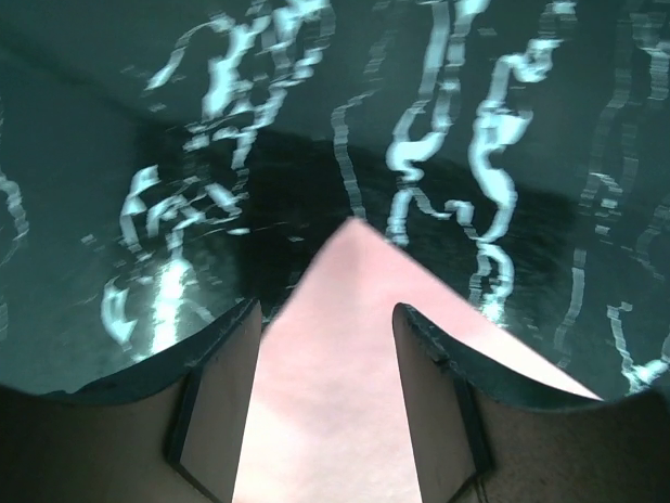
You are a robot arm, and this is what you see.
For the pointed pink cloth near (331, 429) and the spot at pixel (153, 387), whose distance to the camera is larger?
=> the pointed pink cloth near (331, 429)
in the picture how much farther away the spot at pixel (128, 248) is than the spot at pixel (69, 466)
=> 13.4 cm
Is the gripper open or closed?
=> The gripper is open, with a gap between its two fingers.
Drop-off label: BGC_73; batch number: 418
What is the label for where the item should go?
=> The drop-off label is BGC_73.
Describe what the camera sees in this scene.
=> Two gripper fingers reach in from the bottom of the view, with a pink, pointed piece of material between them. Behind it is a dark surface covered in wavy, pale, glossy-looking streaks, with a darker band running across it.
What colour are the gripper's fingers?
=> The gripper's fingers are black.
